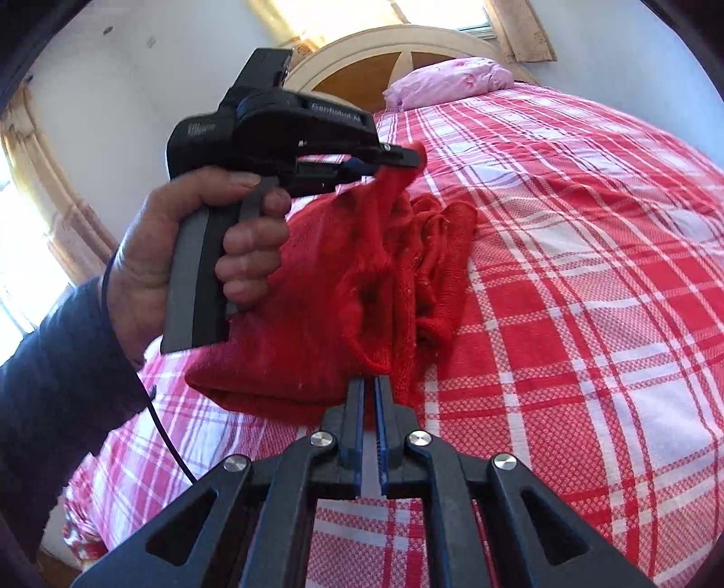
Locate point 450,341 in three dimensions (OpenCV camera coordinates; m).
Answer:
(0.051, 0.018, 0.160)

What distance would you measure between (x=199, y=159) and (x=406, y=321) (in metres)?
0.14

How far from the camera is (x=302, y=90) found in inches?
49.01

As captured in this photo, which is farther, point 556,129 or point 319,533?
point 556,129

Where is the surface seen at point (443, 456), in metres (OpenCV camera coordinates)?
(0.022, 0.040, 0.067)

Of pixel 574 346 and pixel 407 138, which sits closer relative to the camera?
pixel 574 346

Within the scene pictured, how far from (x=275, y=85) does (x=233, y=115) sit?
1.64 inches

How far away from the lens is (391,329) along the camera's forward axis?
138mm

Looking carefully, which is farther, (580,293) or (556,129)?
(556,129)

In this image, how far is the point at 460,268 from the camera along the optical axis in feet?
0.63

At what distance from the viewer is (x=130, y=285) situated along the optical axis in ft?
0.37

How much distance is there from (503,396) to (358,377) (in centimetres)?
7.4

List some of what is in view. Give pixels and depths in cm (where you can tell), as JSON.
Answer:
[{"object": "small red knitted garment", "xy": [344, 290], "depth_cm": 13.8}, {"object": "wooden headboard", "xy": [385, 59]}]

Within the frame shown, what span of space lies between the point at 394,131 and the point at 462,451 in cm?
85.1

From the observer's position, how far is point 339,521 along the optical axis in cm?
11.0

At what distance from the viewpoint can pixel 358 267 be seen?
14.6 cm

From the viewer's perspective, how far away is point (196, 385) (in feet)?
0.60

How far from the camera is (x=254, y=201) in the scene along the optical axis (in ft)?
0.47
